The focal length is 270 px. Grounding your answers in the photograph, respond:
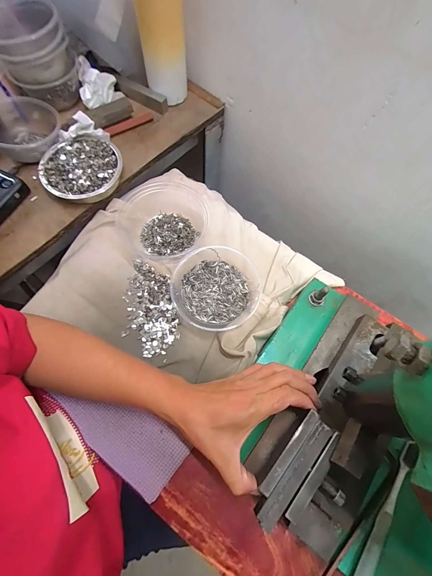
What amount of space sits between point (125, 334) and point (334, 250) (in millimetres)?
466

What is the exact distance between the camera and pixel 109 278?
1.371 feet

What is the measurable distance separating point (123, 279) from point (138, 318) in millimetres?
70

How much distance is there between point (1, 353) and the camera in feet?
0.806

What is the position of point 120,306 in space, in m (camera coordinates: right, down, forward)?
(-0.143, 0.028, 0.401)

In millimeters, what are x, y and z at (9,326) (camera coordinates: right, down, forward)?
(-203, 38, 265)

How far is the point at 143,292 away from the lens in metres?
0.406

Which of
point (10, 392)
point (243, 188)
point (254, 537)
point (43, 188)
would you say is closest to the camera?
point (10, 392)

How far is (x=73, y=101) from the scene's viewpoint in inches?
19.95

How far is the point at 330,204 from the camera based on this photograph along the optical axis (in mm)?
529

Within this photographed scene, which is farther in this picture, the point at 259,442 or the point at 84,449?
the point at 84,449

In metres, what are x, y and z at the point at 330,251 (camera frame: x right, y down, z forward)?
(0.255, -0.082, 0.598)

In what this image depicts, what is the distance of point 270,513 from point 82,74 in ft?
2.300

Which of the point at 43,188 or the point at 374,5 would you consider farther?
the point at 43,188

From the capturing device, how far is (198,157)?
23.50 inches

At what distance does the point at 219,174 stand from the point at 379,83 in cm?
38.5

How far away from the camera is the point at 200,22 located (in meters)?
0.431

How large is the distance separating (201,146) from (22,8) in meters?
0.364

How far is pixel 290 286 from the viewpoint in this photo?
0.404 meters

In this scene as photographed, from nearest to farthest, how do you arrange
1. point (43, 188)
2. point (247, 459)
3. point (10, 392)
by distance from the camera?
point (10, 392), point (247, 459), point (43, 188)

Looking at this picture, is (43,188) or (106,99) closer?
(43,188)

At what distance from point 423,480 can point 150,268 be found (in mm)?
383

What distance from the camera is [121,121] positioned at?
1.580ft
